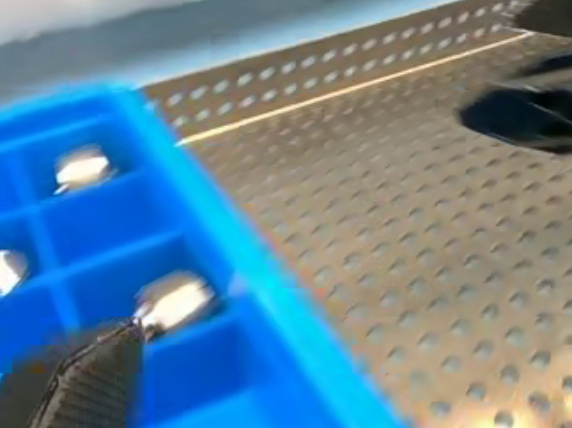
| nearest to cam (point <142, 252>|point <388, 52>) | Point <142, 252> |
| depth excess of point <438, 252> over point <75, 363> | 23.3 centimeters |
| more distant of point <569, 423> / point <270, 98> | Point <270, 98> |
